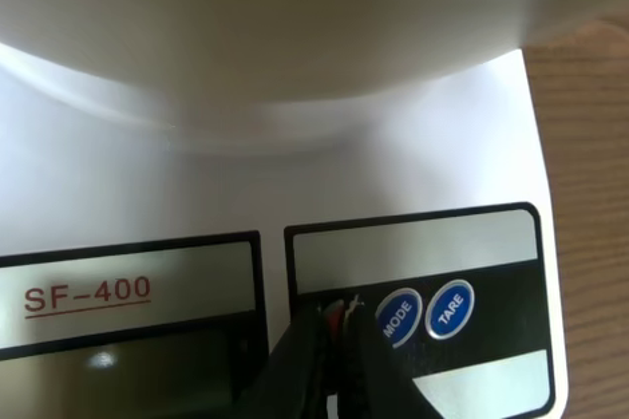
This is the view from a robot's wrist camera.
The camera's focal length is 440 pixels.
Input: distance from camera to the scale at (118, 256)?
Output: 3 in
